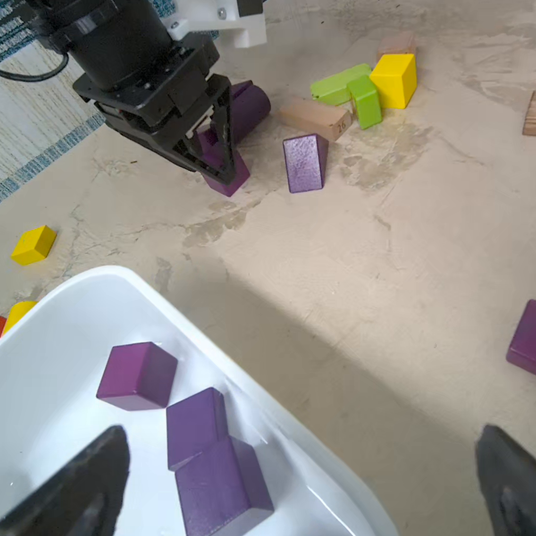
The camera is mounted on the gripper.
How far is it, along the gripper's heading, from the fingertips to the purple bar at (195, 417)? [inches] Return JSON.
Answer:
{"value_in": 2.8}
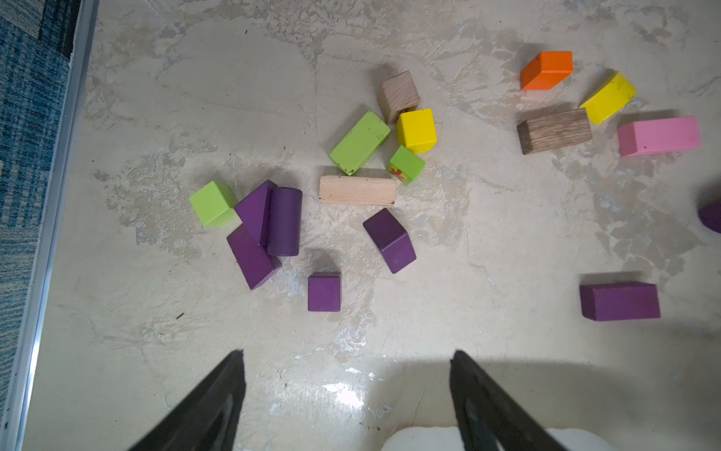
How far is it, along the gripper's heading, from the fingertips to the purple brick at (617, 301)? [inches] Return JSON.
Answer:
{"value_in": 4.5}
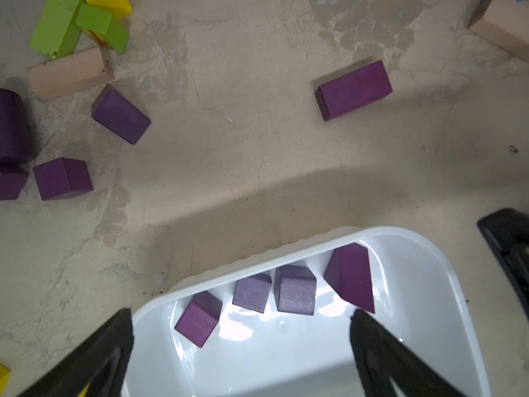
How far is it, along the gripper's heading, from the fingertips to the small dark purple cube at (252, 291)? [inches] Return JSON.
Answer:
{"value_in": 3.1}
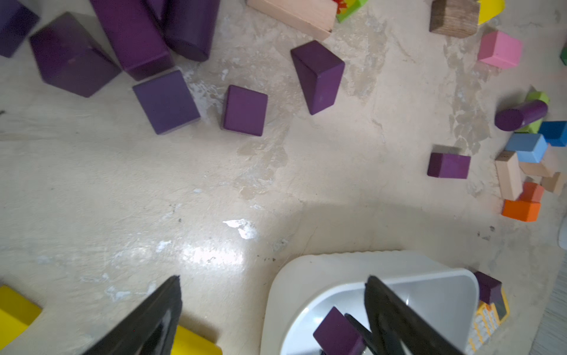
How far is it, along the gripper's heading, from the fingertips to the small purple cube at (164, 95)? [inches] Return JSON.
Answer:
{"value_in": 2.8}
